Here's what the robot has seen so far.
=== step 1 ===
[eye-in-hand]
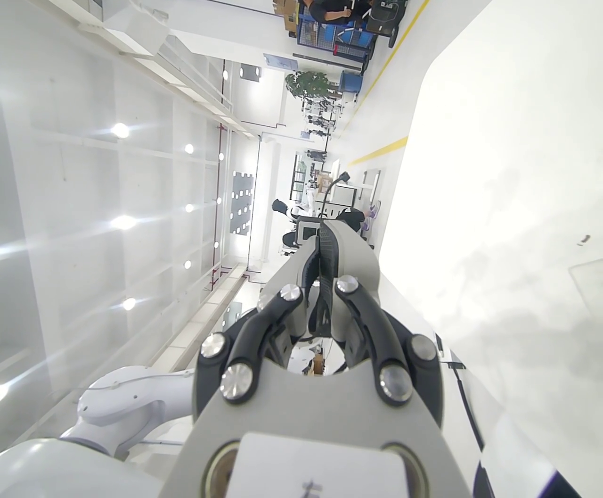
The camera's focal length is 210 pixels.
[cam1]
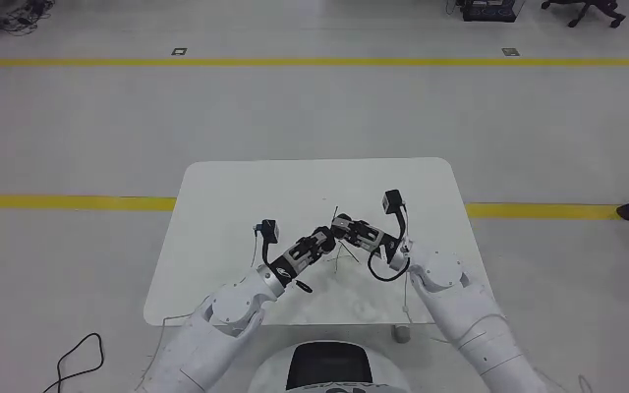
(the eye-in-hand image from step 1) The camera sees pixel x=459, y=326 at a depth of 0.33 m.
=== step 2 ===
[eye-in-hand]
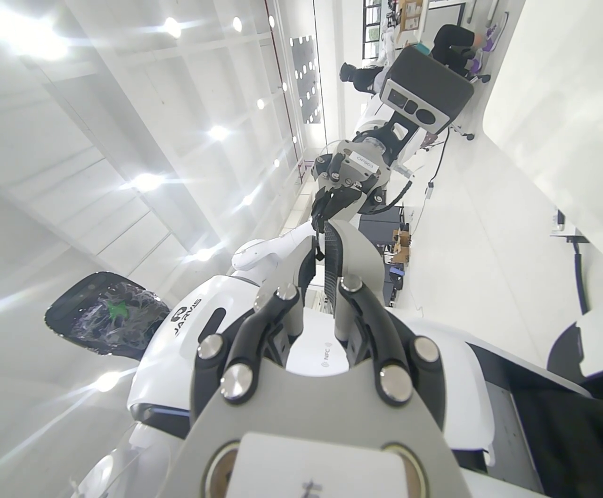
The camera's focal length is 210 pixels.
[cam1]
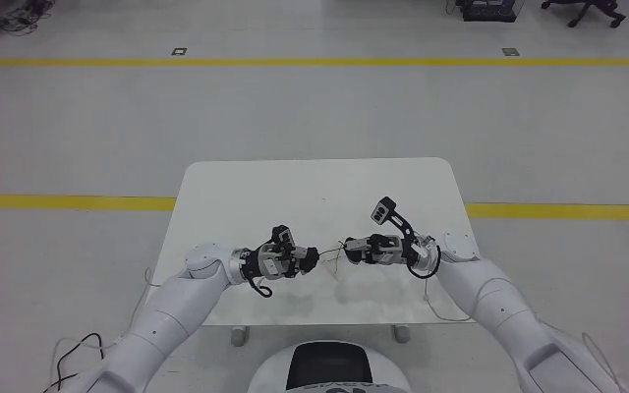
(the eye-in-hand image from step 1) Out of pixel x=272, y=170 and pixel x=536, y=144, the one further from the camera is pixel x=272, y=170.
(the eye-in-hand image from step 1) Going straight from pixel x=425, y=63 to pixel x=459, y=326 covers 2.56 m.
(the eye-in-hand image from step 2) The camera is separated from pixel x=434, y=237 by 3.05 m.
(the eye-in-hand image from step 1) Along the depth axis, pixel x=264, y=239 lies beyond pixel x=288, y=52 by 3.22 m.
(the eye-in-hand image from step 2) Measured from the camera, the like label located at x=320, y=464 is 0.05 m away.
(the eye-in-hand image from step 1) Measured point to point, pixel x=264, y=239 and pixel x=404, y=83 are 5.84 m apart.
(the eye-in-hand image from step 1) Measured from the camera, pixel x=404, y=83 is 2.40 m away.
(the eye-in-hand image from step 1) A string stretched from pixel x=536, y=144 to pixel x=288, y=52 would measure 4.95 m.
